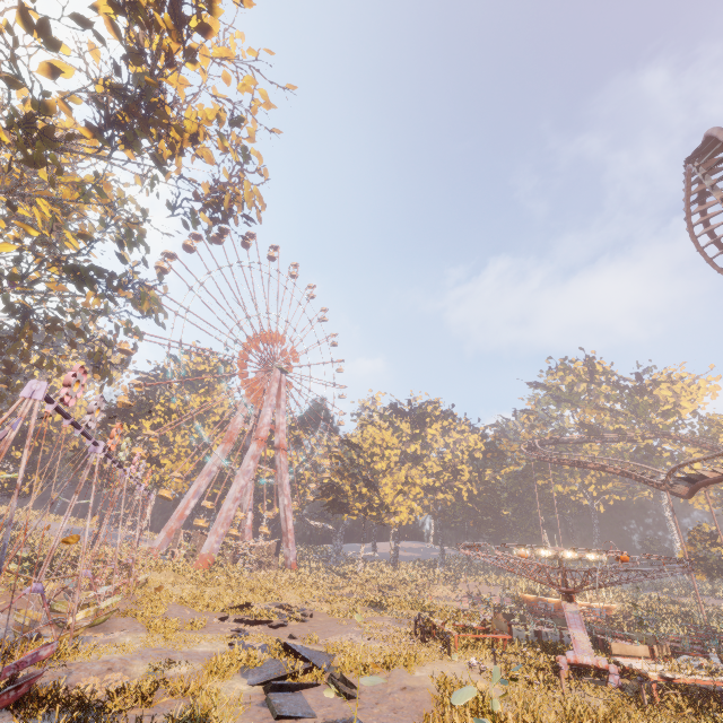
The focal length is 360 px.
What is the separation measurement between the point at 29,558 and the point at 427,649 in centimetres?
3363

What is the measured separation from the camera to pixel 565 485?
77500mm

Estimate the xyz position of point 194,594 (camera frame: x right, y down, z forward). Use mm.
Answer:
(-10551, 14772, 22891)

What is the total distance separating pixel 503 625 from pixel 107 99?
28.9 metres

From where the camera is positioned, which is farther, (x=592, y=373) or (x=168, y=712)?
(x=592, y=373)

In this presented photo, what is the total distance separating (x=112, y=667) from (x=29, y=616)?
14.8 ft

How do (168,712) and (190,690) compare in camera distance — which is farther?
(190,690)

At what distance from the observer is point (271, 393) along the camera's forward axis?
170 ft

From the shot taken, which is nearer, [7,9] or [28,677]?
[28,677]

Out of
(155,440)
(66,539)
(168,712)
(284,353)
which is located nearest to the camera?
(66,539)

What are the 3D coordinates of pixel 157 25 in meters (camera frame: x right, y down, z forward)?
(-7.68, -12.66, 13.62)

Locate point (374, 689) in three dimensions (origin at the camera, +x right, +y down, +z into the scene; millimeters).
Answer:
(372, 9390, 10344)

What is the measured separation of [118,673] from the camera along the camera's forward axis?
10.2 meters

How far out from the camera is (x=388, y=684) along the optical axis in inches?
413

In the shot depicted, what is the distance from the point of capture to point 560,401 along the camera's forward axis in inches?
2886

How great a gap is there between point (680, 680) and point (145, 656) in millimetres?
16329

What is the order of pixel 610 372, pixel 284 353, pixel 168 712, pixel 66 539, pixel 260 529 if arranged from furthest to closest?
pixel 610 372, pixel 284 353, pixel 260 529, pixel 168 712, pixel 66 539

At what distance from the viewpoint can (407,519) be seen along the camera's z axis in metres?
47.7

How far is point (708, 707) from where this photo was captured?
9719mm

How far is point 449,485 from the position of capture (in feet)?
202

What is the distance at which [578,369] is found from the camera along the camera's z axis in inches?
2803

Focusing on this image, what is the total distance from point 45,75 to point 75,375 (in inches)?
539

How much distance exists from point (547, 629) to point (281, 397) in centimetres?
4475
